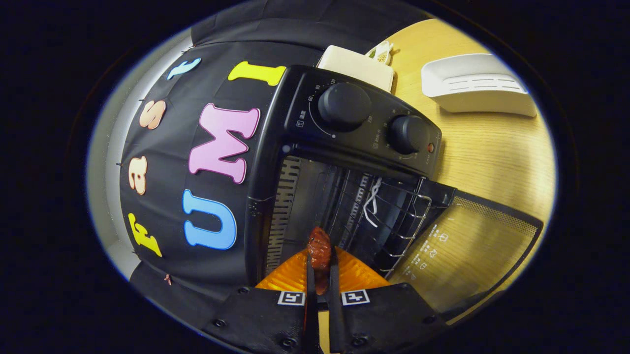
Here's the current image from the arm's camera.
**Depth estimate for the spot at pixel column 247, row 78, please. (in mm) Number only.**
583

**Is the cream box at column 356, row 67 at less than 360 mm from the camera?**
Yes

**how far is it the spot at pixel column 416, row 205 to the spot at pixel column 247, row 78
(in mm) Number only.**
906

**The spot at pixel column 255, row 195 and the cream box at column 356, row 67: distance? (in mm) Number only.**
292

**How far is the spot at pixel column 376, row 146 from the black toaster oven at column 344, row 147? (in mm) Number only.**
24

